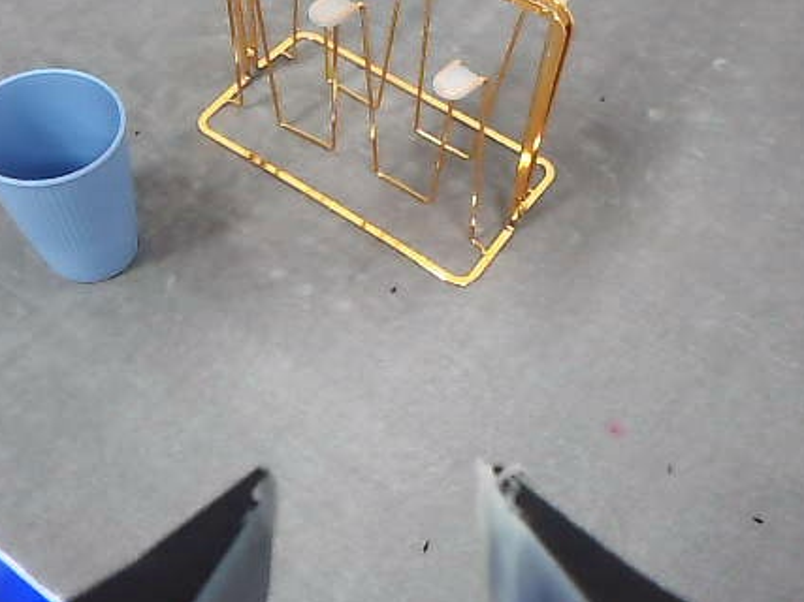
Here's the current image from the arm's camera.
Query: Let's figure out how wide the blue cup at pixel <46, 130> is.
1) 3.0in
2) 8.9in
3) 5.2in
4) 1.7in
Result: 1
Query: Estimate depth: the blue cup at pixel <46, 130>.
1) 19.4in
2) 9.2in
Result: 1
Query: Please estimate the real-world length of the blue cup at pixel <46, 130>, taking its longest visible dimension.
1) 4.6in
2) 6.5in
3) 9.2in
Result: 1
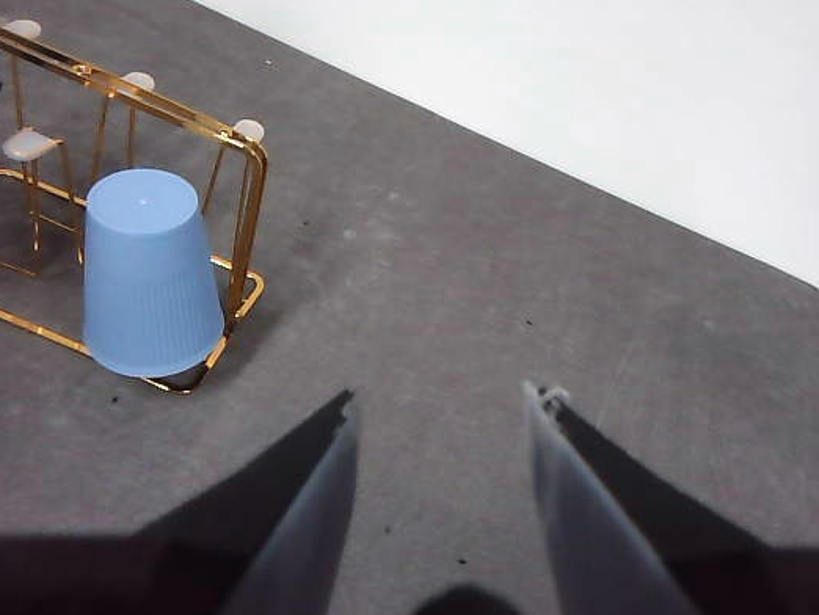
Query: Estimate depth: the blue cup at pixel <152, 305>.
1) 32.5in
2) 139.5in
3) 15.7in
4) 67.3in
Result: 3
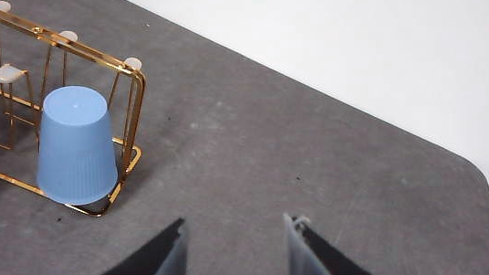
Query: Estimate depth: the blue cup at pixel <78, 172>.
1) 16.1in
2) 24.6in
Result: 1
